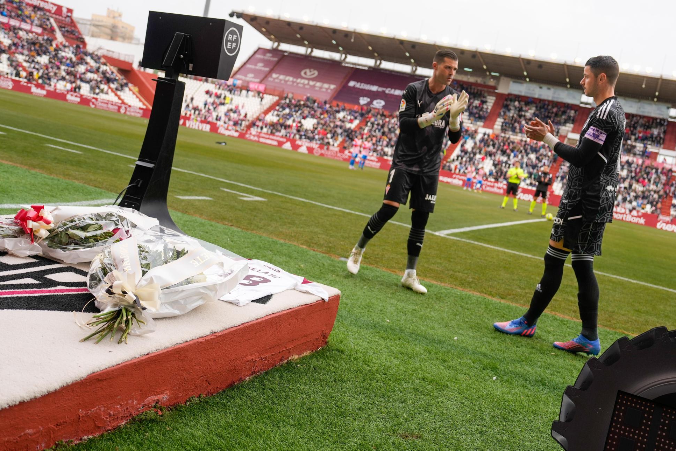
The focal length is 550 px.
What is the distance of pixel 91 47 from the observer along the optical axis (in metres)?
60.5

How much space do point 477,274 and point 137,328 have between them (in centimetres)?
518

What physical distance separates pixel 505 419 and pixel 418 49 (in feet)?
150

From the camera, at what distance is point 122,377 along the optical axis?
185 centimetres

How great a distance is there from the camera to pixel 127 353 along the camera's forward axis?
1.88 meters

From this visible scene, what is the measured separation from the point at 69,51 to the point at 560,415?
5232cm

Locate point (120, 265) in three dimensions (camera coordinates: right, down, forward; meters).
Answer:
(-0.90, 0.17, 2.27)

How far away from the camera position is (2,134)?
1085 cm

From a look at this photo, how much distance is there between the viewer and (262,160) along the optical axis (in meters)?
19.3

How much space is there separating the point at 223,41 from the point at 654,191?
38.0 m

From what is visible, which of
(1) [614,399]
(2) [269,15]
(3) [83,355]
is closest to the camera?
(1) [614,399]

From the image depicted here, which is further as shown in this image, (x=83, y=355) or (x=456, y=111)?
(x=456, y=111)

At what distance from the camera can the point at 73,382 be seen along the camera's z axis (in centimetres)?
166

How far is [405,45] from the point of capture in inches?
1787

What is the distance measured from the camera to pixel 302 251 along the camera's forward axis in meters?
5.79

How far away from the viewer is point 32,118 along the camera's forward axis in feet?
52.3

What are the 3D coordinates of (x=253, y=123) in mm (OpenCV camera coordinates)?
(-7199, -8645, 46420)

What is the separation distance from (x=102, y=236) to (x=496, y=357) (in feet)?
8.23

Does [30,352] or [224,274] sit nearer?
[30,352]

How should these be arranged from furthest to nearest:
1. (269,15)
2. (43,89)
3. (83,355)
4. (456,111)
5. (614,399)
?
(269,15), (43,89), (456,111), (83,355), (614,399)

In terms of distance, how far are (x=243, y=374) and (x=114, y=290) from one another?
28.7 inches

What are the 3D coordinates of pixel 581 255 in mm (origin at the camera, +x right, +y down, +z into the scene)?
(1745, 211, 3912)

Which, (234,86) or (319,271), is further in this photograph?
(234,86)
